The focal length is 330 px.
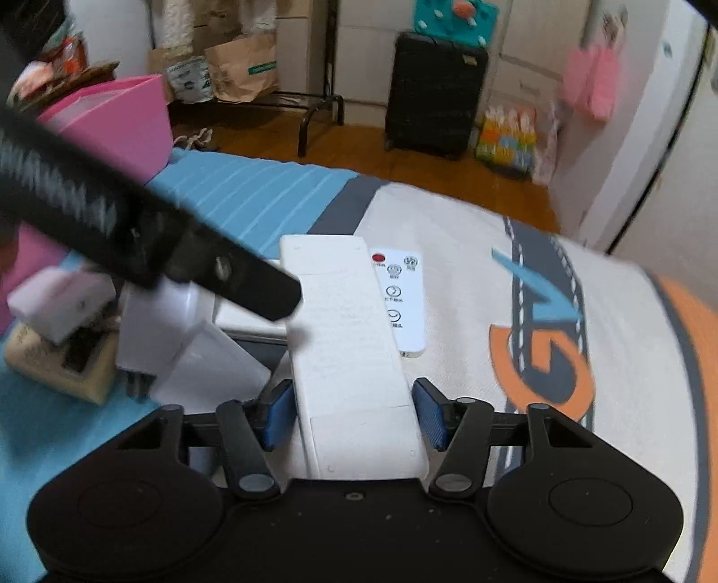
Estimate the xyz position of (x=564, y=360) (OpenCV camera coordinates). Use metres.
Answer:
(0.140, 0.032, 0.189)

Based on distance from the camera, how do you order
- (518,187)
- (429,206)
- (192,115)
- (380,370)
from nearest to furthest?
(380,370) → (429,206) → (518,187) → (192,115)

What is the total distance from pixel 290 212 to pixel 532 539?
0.912ft

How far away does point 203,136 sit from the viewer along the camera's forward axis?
1.18m

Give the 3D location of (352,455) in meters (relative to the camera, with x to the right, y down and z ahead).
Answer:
(0.000, 0.050, 0.109)

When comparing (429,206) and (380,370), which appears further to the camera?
(429,206)

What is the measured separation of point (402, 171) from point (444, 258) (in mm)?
1063

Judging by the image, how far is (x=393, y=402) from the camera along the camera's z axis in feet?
0.40

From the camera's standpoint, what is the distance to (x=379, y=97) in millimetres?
1291

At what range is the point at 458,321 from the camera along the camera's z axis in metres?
0.20

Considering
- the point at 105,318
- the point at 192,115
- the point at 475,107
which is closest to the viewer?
the point at 105,318

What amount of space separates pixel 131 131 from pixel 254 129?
4.293ft

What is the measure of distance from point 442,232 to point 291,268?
0.519ft

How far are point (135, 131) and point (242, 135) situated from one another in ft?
4.12

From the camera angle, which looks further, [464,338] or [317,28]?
[317,28]

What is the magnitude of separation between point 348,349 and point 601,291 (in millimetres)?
249

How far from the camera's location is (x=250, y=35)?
1.03m

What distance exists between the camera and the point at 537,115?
1.12m

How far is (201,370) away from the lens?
13.6cm

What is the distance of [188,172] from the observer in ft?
1.05

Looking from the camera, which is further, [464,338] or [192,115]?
[192,115]

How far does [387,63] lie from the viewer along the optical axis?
1146 mm

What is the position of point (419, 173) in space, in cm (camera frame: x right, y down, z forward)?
(25.3, -52.9, 118.2)
